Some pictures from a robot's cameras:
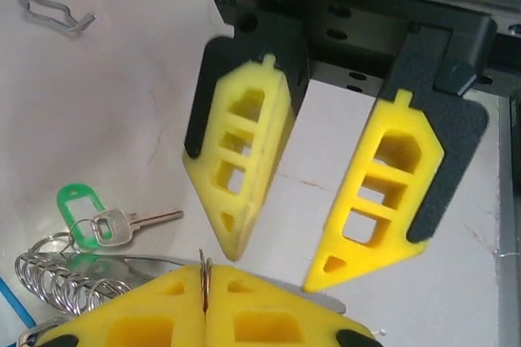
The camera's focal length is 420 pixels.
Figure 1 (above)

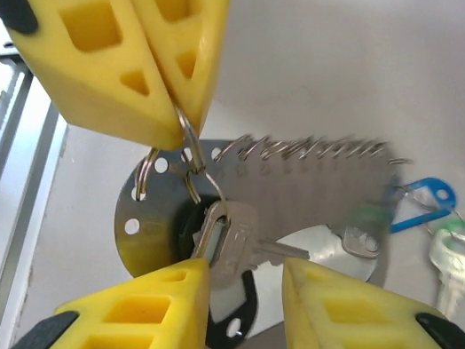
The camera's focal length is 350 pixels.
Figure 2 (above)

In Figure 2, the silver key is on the right.
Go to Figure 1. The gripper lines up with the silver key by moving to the left.
